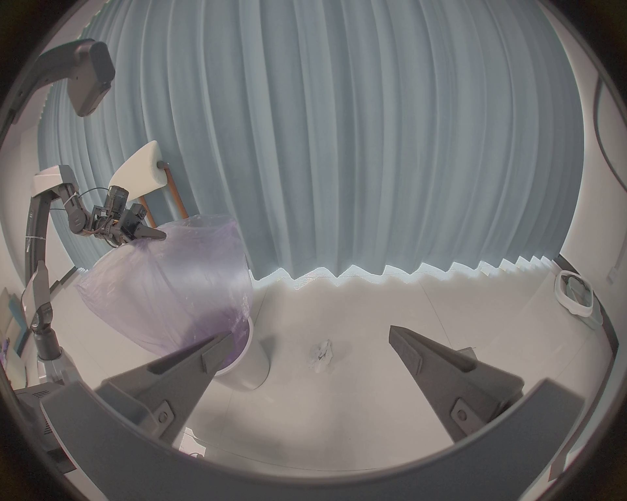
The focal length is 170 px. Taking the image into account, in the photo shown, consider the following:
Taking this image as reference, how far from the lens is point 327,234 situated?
768mm

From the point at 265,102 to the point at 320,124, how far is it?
0.215 m

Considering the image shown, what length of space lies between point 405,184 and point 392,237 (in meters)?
0.256

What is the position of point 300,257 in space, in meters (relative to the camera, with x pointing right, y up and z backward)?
(-0.060, -0.031, -0.861)

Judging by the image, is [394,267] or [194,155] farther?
[394,267]

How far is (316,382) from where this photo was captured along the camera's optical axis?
0.467 m

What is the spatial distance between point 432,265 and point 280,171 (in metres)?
0.916

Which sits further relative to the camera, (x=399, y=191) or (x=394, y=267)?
(x=394, y=267)

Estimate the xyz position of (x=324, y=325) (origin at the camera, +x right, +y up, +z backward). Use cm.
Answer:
(4.6, -29.7, -64.9)

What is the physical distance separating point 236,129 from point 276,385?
93.8cm

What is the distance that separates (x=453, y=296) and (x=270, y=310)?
2.892 feet

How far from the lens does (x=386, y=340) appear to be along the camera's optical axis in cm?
55.8

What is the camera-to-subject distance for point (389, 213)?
2.239ft

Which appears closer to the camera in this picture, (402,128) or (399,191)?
(402,128)

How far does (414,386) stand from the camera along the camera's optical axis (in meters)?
0.402

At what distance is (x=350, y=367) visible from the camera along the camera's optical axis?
0.496m

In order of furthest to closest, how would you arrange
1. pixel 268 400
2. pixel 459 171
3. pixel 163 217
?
pixel 163 217, pixel 459 171, pixel 268 400

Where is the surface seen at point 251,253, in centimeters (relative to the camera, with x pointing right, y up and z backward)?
(-30.3, -1.1, -81.9)

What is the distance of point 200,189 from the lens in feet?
2.099

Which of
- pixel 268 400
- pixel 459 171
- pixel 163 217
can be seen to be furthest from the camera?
pixel 163 217

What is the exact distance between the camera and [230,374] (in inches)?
14.14

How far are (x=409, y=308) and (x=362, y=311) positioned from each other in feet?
0.702

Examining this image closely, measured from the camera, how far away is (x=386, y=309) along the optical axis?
0.672 metres
